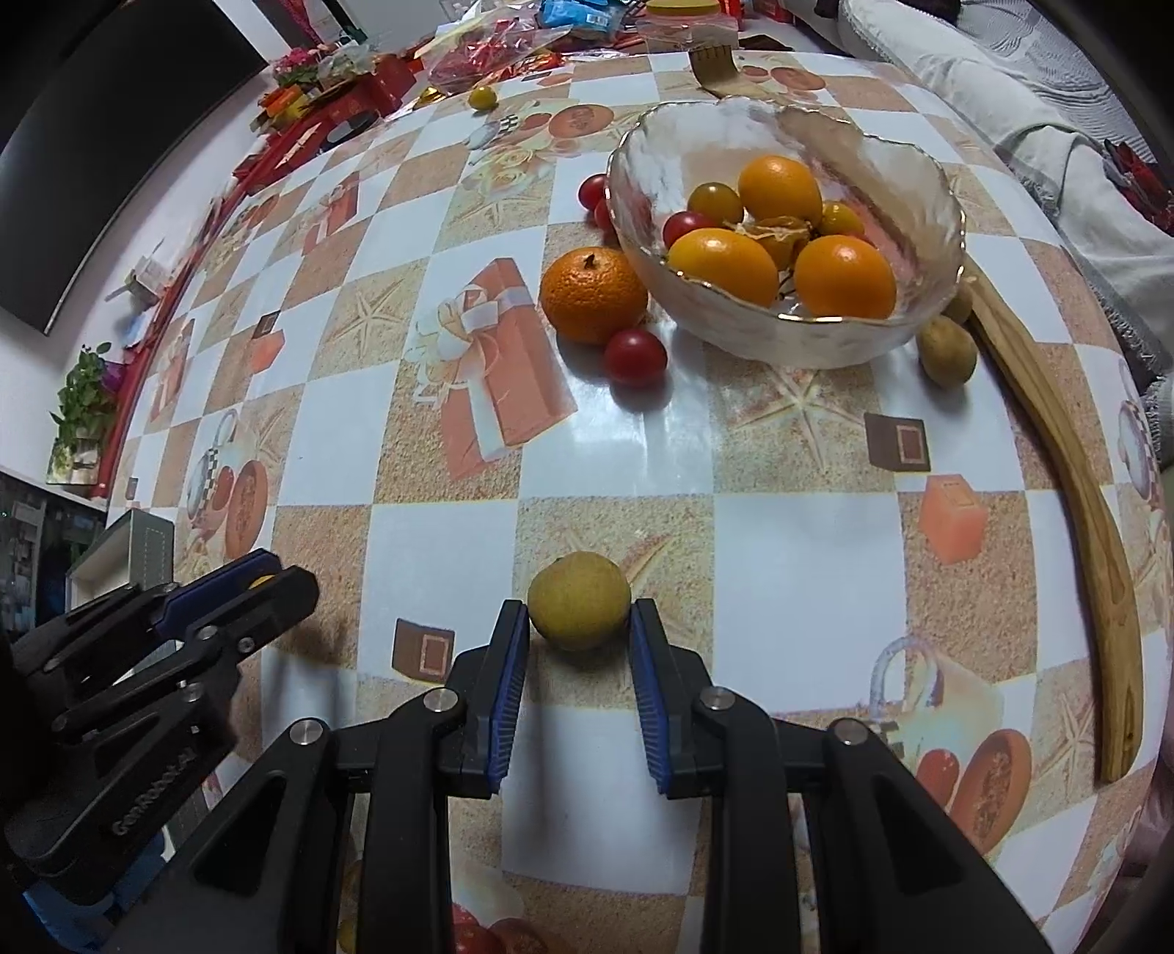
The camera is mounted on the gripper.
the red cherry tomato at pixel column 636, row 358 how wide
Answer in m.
0.021 m
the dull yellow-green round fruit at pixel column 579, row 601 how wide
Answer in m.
0.027 m
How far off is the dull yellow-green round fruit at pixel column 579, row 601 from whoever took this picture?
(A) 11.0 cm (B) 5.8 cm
(A)
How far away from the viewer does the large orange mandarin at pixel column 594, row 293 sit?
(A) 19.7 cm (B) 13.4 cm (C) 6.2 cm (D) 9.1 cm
(B)
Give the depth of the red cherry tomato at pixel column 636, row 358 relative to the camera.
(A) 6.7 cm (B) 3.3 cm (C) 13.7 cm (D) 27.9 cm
(C)
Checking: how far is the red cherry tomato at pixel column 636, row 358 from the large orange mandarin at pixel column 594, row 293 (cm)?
2.5 cm
